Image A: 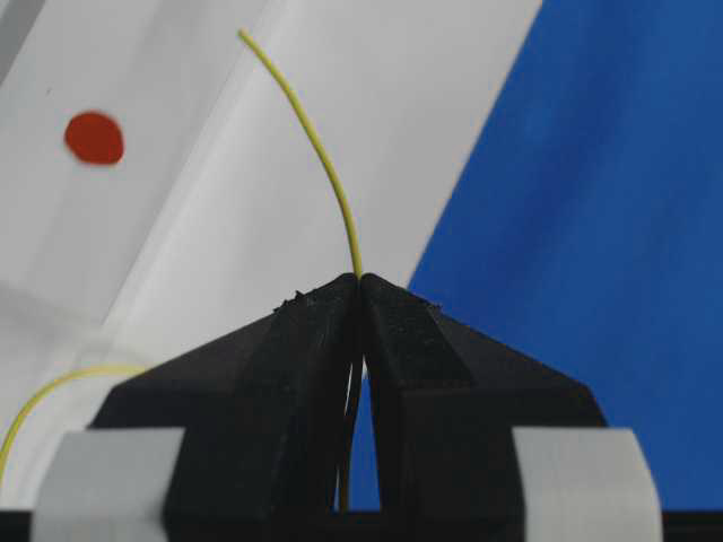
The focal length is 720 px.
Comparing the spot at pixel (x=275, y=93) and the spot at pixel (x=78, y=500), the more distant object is the spot at pixel (x=275, y=93).
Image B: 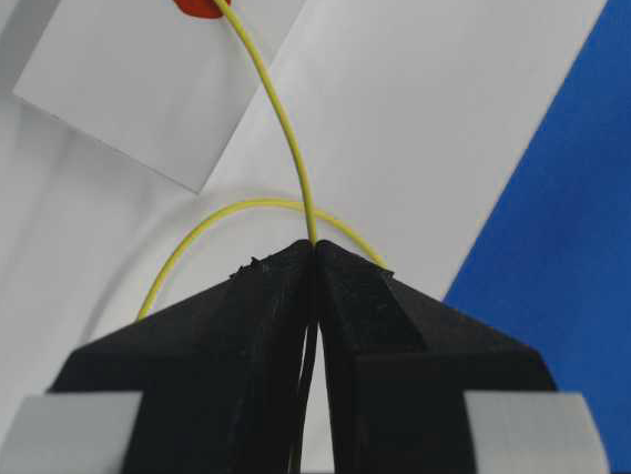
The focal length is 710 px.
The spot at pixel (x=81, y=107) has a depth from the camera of 7.3 in.
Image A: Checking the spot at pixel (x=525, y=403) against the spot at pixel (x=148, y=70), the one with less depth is the spot at pixel (x=525, y=403).
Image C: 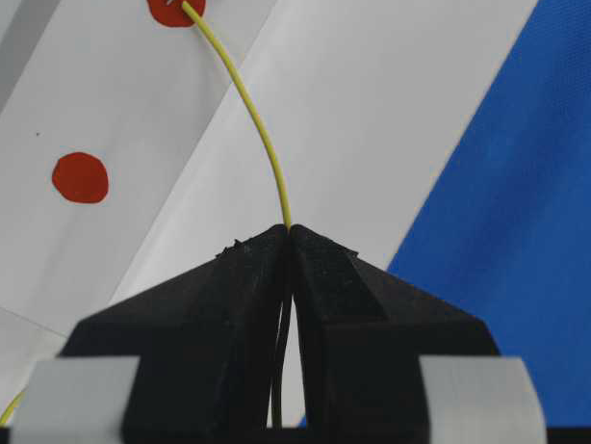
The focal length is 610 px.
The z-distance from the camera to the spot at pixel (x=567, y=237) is 10.0 in.
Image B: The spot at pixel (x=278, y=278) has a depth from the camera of 4.6 in.
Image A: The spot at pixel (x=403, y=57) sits 9.9 in from the camera.
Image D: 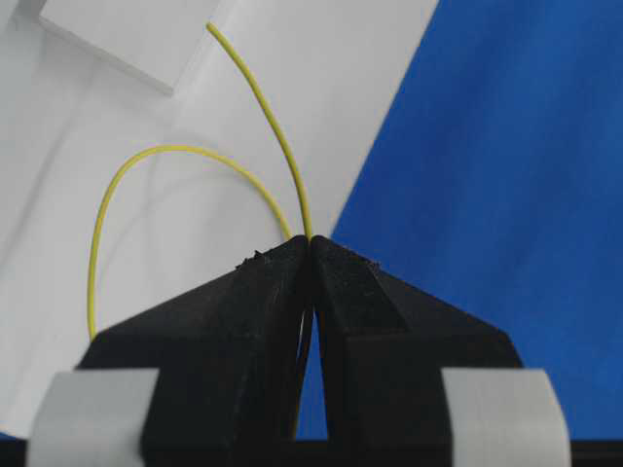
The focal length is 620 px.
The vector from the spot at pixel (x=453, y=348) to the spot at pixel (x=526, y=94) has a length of 10.8 in.
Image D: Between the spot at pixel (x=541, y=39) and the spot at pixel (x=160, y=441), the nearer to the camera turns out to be the spot at pixel (x=160, y=441).
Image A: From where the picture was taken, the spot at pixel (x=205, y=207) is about 9.2 in away.
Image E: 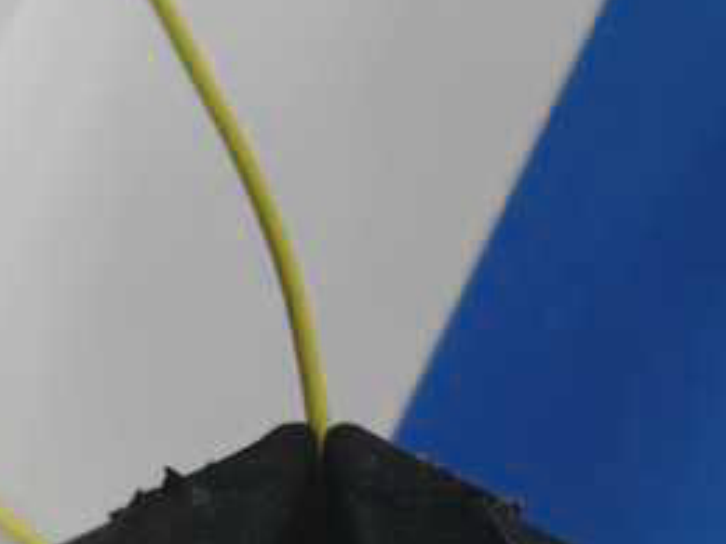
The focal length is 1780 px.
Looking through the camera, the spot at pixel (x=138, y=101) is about 10.5 in away.
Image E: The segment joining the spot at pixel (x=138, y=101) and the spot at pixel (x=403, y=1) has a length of 1.8 in.
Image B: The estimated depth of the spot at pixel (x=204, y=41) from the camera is 7.6 in.
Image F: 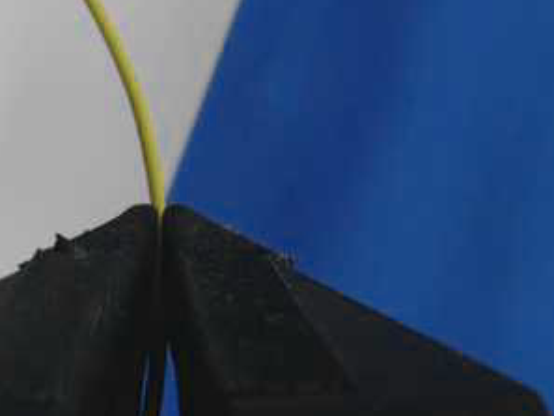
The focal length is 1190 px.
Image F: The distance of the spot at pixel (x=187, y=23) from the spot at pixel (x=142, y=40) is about 0.5 in.
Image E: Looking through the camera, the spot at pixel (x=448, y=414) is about 11.2 in away.
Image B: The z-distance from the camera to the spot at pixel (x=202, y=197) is 8.3 in.
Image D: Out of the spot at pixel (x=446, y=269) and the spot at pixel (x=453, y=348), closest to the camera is the spot at pixel (x=453, y=348).
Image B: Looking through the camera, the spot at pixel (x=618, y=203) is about 9.9 in away.
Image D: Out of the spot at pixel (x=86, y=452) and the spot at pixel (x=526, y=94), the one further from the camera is the spot at pixel (x=526, y=94).
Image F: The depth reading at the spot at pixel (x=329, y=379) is 3.3 in.
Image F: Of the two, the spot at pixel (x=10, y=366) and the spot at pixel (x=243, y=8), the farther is the spot at pixel (x=243, y=8).
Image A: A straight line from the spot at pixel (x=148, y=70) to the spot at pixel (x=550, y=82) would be 5.8 in long.
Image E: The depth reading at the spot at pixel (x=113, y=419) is 10.3 in.
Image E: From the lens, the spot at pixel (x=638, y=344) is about 11.7 in away.
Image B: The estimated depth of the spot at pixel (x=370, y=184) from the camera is 8.8 in.
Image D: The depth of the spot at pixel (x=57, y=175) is 9.4 in.
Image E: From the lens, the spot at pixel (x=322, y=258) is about 10.9 in away.
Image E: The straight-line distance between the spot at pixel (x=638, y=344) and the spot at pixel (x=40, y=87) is 4.2 in.
